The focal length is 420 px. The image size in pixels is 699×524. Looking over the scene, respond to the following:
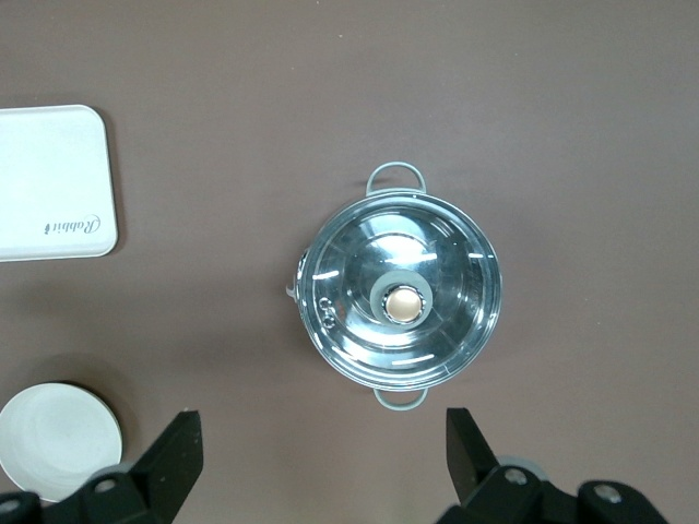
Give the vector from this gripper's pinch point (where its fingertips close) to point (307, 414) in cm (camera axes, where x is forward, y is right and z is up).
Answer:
(50.0, -6.0, -17.7)

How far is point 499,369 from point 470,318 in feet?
0.548

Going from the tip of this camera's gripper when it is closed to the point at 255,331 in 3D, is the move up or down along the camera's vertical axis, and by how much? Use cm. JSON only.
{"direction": "down", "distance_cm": 4.4}

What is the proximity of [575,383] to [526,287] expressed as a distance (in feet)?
0.564

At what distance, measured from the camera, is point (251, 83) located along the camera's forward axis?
60.2 centimetres

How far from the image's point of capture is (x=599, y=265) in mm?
623

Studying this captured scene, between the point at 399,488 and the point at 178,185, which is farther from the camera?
the point at 399,488

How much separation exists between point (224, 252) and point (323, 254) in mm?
190

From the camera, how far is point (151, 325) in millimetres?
652

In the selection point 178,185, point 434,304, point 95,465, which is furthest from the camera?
point 95,465

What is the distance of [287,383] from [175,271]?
0.244m

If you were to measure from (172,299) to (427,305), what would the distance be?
15.88 inches

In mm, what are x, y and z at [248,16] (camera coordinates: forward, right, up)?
(590, -146, 348)

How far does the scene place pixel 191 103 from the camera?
1.992 feet

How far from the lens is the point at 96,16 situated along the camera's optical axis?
0.595m

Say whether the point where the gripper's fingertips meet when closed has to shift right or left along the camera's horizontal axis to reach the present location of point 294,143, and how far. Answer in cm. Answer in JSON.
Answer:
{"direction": "left", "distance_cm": 7.3}

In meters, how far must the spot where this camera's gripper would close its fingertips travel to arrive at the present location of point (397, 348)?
0.424

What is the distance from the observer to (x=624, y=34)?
0.581 meters

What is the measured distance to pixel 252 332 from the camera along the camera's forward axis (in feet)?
2.130

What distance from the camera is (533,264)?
625 millimetres

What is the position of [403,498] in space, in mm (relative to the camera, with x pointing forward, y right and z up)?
(679, 83, -380)

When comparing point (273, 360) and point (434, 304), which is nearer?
point (434, 304)

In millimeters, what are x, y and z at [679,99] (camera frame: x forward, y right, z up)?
(591, 462, 231)

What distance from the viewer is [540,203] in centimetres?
61.4

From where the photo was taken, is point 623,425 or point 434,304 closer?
point 434,304

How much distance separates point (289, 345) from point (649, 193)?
1.890 feet

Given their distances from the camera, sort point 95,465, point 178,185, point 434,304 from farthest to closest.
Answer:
1. point 95,465
2. point 178,185
3. point 434,304
